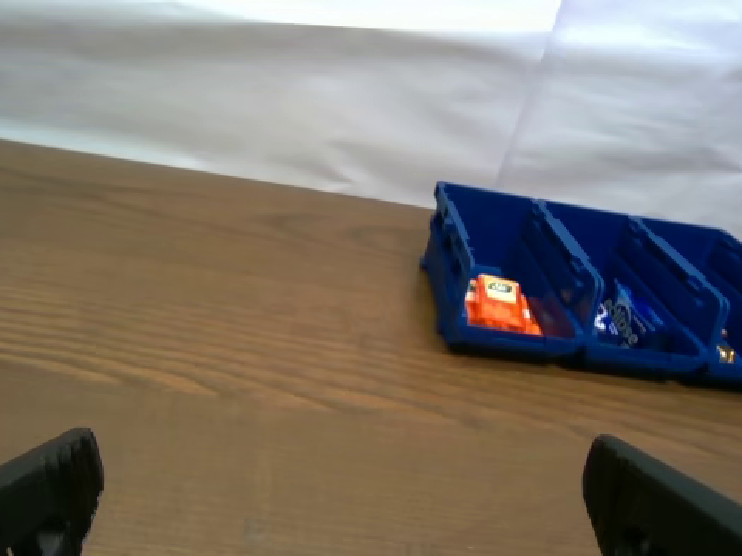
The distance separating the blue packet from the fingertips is thirty-nine centimetres.
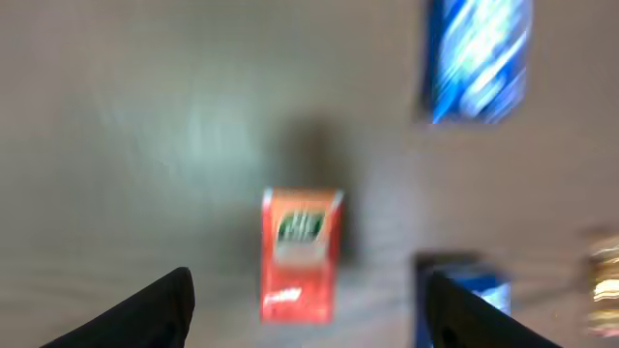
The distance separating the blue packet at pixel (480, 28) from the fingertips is thirteen centimetres.
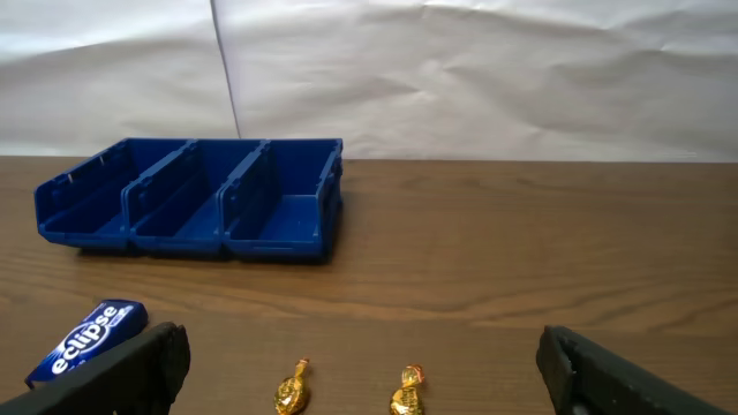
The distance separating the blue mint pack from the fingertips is twenty-eight centimetres.
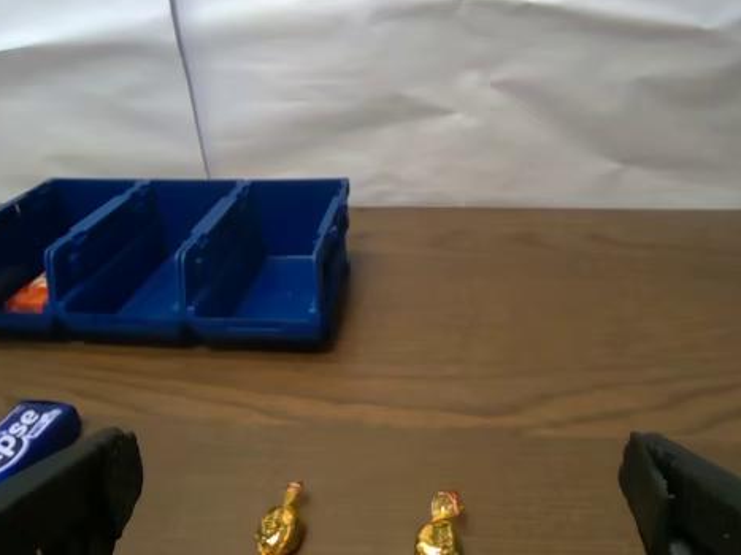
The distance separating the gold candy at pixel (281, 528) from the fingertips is nineteen centimetres.
